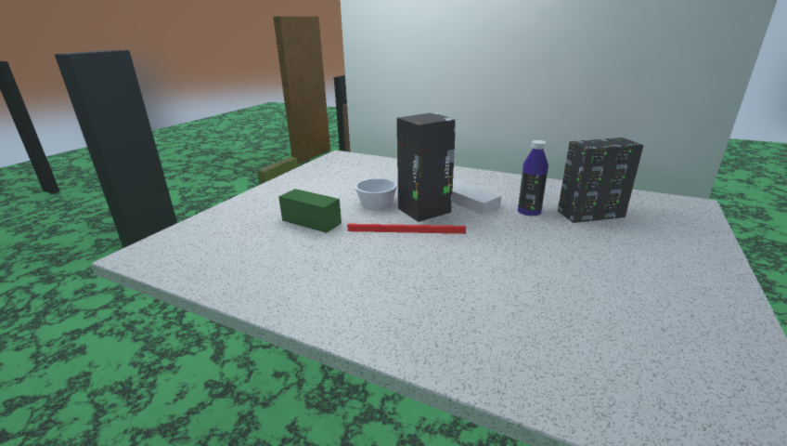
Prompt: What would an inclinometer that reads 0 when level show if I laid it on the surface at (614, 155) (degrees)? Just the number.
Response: 90

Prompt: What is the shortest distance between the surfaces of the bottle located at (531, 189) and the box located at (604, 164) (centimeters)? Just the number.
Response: 4.0

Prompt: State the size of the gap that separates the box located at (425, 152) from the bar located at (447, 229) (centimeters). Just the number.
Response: 4.6

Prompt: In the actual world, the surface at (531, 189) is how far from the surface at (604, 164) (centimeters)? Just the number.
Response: 16.2

